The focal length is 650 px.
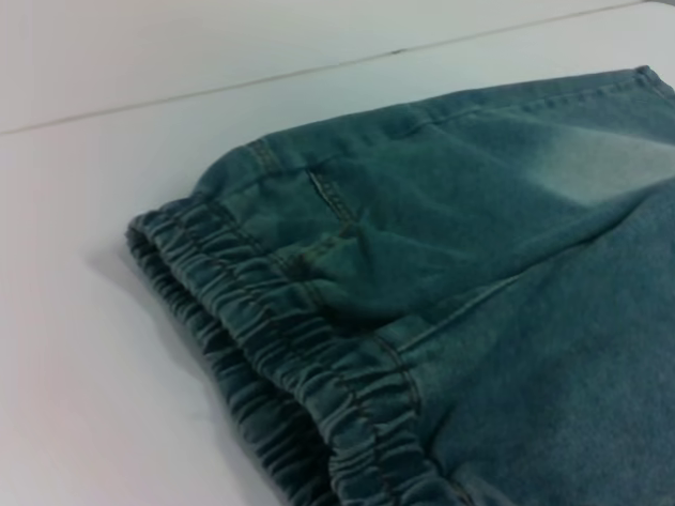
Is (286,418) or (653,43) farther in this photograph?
(653,43)

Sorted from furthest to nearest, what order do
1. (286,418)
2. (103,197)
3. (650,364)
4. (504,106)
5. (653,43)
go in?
(653,43), (504,106), (103,197), (650,364), (286,418)

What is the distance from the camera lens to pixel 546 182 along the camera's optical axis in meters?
0.421

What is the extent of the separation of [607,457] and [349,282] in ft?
0.417

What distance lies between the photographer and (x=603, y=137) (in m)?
0.481

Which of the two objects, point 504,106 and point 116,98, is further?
point 504,106

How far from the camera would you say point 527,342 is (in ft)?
0.966

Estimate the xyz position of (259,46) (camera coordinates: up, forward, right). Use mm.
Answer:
(165, 522, -62)

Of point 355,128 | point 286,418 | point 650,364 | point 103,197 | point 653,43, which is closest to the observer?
point 286,418

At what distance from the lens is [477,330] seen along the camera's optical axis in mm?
293

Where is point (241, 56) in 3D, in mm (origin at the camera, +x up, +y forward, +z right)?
(151, 504, -74)

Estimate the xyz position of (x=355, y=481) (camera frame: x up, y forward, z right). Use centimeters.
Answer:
(-8.0, 22.8, 0.6)

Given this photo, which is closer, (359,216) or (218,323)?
(218,323)

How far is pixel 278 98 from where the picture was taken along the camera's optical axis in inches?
18.09

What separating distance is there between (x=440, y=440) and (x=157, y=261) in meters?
0.146

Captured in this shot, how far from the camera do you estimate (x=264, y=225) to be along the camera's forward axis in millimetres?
324

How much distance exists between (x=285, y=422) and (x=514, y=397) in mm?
96

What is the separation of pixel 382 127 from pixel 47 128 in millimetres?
202

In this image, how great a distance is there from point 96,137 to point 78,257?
0.107 meters

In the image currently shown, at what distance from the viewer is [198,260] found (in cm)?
29.1

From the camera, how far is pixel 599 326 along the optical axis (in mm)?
310

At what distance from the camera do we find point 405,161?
408 mm

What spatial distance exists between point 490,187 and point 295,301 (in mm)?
177
